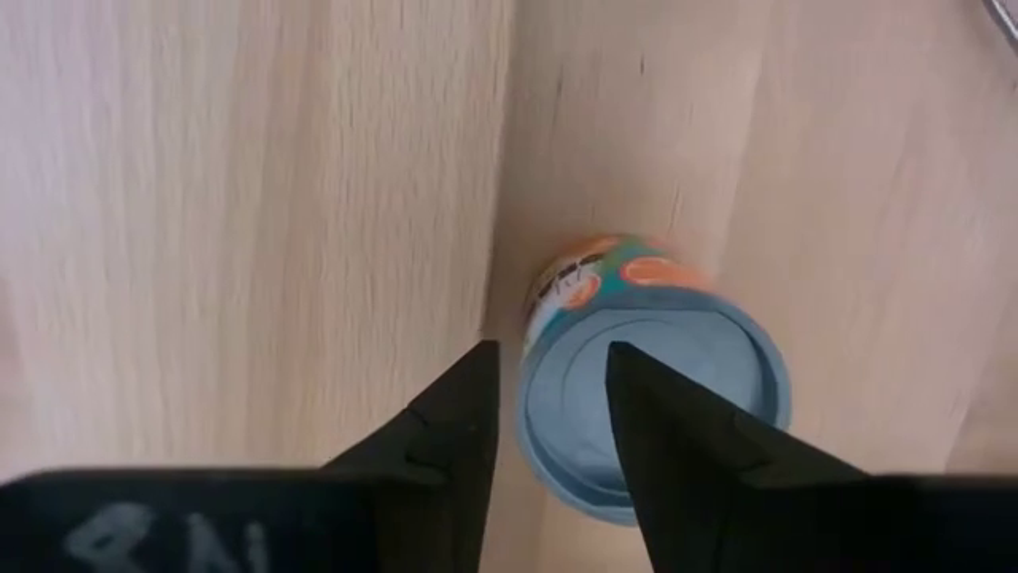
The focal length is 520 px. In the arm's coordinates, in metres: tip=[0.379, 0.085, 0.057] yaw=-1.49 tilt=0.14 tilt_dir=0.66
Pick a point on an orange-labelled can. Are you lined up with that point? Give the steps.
Orange-labelled can: at (576, 392)
Going straight down, the gripper lands at: (557, 352)
Error right in the picture ≈ 0.005 m
Error up in the picture ≈ -0.010 m
Picture right, in the arm's axes = (cos(yaw), sin(yaw)) = (cos(-1.49), sin(-1.49)) = (0.081, -0.997)
Picture up, in the arm's axes = (-sin(yaw), cos(yaw)) = (0.997, 0.081)
Move = error right × picture right + error up × picture up = 0.005 × (0.081, -0.997) + (-0.010) × (0.997, 0.081) = (-0.010, -0.006) m
Goal = tip + move = (0.379, 0.085) + (-0.010, -0.006) = (0.369, 0.079) m
Distance to move = √((-0.010)² + (-0.006)²) = 0.012 m
Lined up (within 0.02 m)? 0.012 < 0.02, so yes
